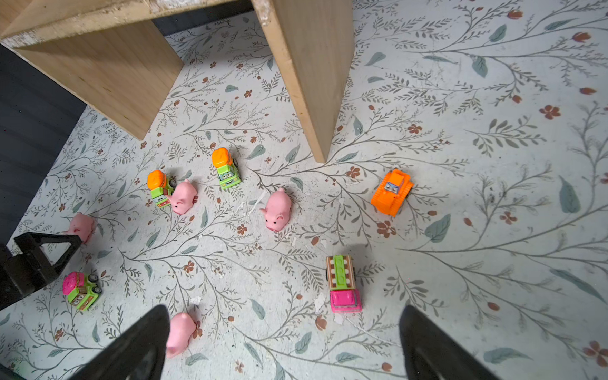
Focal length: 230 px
1. Distance to the point at (x=170, y=265) exceeds distance to the shelf legs at (x=310, y=90) by how much (m)? Tell me briefly.
About 0.094 meters.
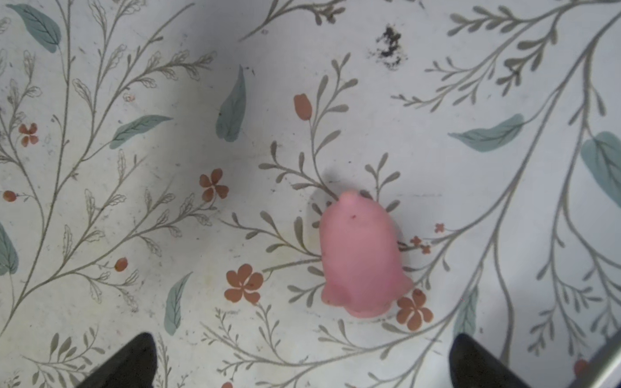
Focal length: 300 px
2. Distance to the point at (x=31, y=363) exceeds distance to the pink pig at (x=357, y=256) by how much (m)? Tell me briefly.
About 0.052 meters.
